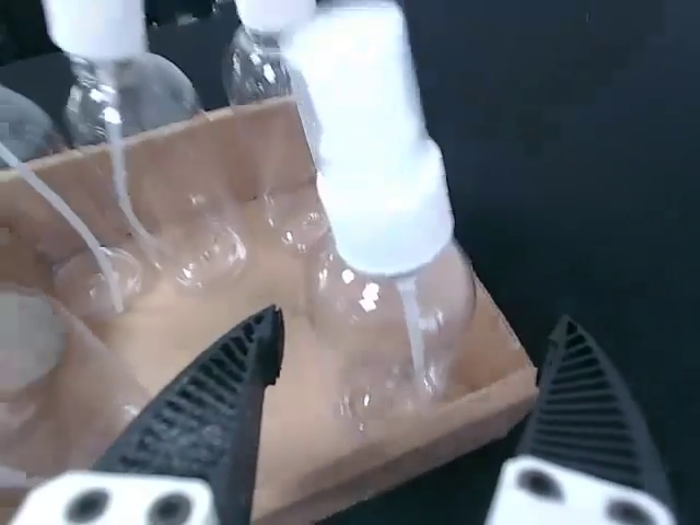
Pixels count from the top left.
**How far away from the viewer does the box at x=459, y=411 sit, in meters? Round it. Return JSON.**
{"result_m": 0.14}

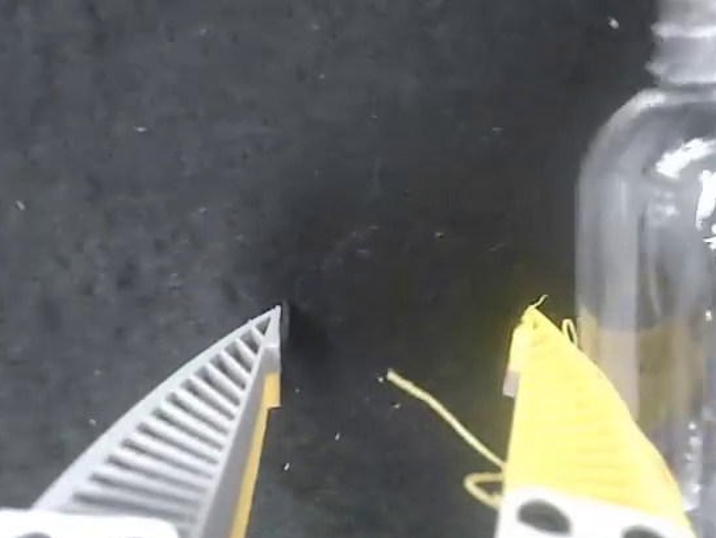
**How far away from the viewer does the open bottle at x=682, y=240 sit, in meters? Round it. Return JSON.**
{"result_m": 0.11}

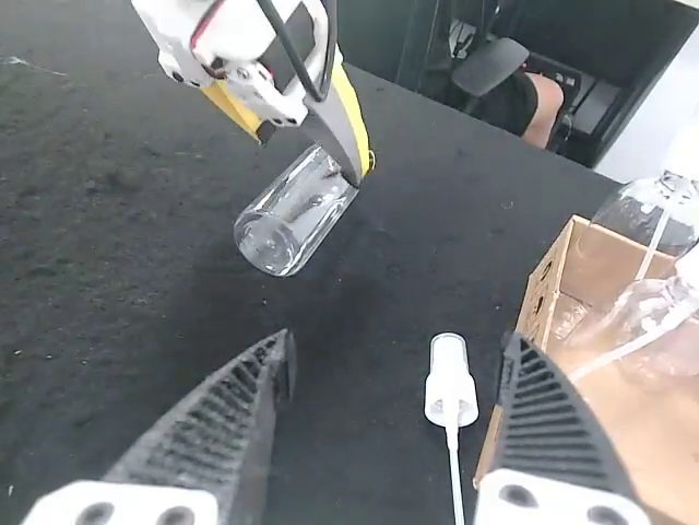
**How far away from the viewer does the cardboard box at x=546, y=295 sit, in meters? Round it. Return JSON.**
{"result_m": 0.23}

